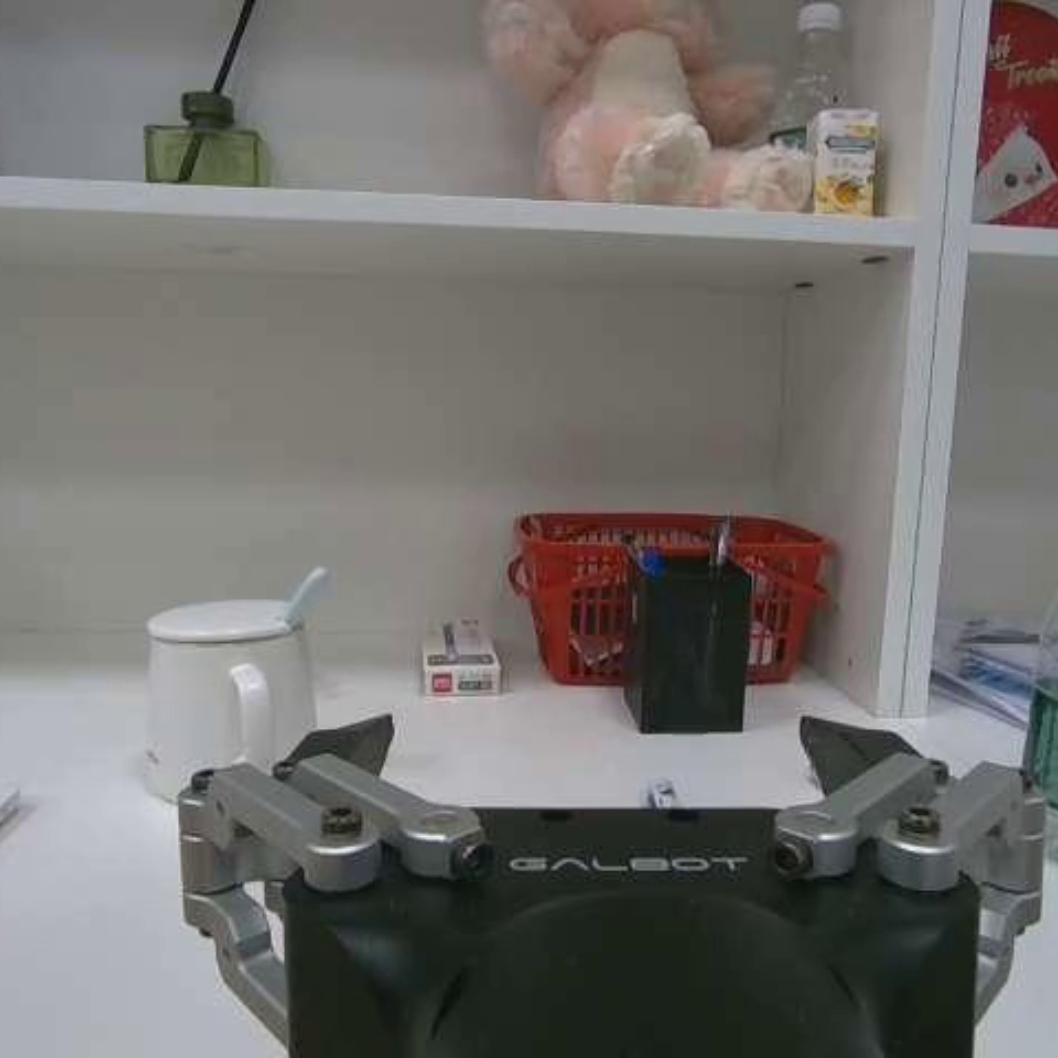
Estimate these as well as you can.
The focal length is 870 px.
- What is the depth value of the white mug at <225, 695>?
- 44.2 centimetres
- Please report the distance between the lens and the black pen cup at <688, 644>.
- 56.6 centimetres
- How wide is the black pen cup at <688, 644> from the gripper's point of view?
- 7.7 centimetres
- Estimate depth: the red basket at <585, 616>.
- 65.1 centimetres
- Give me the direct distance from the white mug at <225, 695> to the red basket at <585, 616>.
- 28.4 centimetres
